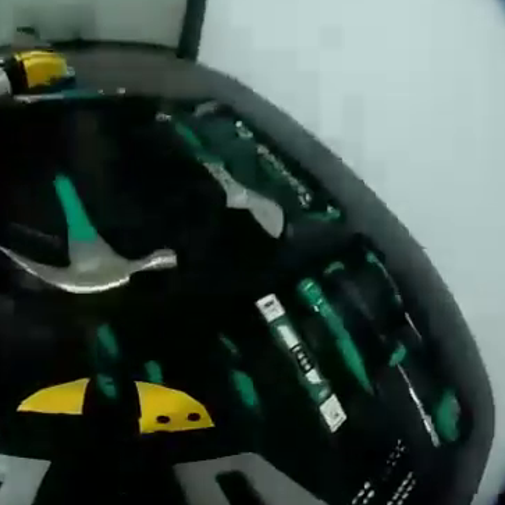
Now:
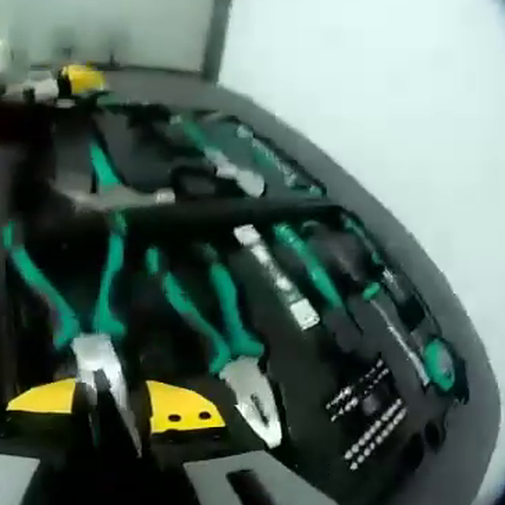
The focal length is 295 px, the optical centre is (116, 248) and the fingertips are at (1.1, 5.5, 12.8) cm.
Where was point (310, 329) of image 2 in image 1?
[339, 429]
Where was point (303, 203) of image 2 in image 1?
[325, 240]
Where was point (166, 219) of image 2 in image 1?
[172, 303]
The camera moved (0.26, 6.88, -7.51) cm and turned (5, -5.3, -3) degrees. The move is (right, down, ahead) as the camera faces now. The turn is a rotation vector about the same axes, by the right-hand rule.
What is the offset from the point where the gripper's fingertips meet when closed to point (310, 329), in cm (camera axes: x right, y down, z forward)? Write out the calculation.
In image 1: (339, 429)
Lens distortion: too large to triangulate
Depth by eye: about 16.5 cm
Right of the camera: about 13.4 cm
Down from the camera: about 5.6 cm
From the fingertips = (right, down, depth) - fingertips = (13.4, 5.6, 16.5) - (1.1, 5.5, 12.8) = (12.3, 0.1, 3.7) cm
If I closed now, would that point be between the fingertips? no
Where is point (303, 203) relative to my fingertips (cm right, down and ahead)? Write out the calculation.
In image 1: (325, 240)
Lens distortion: too large to triangulate
Depth by eye: about 27.1 cm
Right of the camera: about 20.4 cm
Down from the camera: about -4.8 cm
From the fingertips = (right, down, depth) - fingertips = (20.4, -4.8, 27.1) - (1.1, 5.5, 12.8) = (19.3, -10.3, 14.3) cm
If I closed now, would that point be between the fingertips? no
